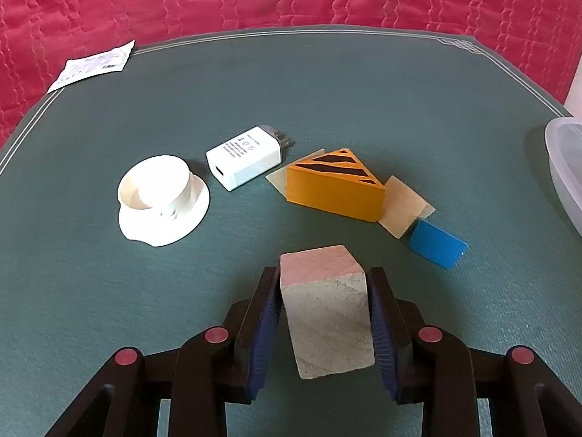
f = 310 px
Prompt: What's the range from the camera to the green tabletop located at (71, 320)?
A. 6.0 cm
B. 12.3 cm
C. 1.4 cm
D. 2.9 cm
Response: B. 12.3 cm

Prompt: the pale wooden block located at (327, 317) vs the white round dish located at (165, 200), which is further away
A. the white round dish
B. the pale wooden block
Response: A. the white round dish

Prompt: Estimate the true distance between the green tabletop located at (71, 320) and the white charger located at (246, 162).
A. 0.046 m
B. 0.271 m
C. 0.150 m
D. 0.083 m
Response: C. 0.150 m

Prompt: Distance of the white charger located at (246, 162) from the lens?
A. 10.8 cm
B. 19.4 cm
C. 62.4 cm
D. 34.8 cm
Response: B. 19.4 cm

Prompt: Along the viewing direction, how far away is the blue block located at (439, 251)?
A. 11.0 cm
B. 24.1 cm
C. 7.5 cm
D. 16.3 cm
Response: D. 16.3 cm

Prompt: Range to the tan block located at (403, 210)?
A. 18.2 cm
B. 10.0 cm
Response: A. 18.2 cm

